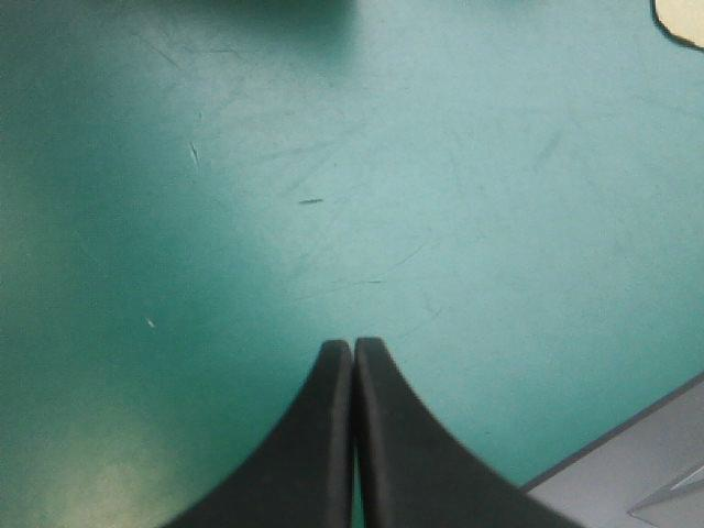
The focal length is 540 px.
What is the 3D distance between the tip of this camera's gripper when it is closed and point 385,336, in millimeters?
87

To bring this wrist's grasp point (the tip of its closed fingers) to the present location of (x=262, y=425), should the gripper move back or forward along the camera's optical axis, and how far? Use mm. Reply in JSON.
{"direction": "forward", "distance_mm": 77}

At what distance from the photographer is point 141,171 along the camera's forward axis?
8.61 inches

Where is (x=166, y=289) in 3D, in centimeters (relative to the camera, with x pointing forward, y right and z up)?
(20.8, -6.9, -2.0)

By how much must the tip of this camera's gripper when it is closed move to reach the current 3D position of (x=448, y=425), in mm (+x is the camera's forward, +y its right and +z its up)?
(79, 35, -37)

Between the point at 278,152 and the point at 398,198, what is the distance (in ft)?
0.17

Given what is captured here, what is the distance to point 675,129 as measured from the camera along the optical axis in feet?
0.75

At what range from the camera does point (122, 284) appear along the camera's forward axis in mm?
208

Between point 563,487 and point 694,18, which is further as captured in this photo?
point 694,18

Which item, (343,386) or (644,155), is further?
(644,155)

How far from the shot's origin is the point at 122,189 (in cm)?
21.7

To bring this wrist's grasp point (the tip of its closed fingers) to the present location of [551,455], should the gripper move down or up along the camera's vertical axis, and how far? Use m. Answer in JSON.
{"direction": "down", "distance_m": 0.047}

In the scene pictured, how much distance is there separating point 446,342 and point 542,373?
3.7cm

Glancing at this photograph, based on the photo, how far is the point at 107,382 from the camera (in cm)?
19.9

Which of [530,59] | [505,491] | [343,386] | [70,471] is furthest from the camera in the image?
[530,59]

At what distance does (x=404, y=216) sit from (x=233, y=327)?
79 millimetres

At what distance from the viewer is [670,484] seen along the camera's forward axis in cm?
19.5

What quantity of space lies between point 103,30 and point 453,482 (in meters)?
0.23

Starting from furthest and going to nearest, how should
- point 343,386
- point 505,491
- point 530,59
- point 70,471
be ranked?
point 530,59 → point 70,471 → point 343,386 → point 505,491

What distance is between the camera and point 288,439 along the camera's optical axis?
0.258ft

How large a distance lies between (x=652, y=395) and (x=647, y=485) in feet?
0.10

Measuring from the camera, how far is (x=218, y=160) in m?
0.22

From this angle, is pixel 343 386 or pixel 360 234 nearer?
pixel 343 386

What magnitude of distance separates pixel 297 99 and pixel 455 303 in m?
0.11

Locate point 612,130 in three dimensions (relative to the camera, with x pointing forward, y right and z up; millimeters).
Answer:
(228, 110, 44)

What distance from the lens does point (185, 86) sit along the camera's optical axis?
0.23 m

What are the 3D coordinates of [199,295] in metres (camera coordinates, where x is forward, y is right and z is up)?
(0.208, -0.056, -0.022)
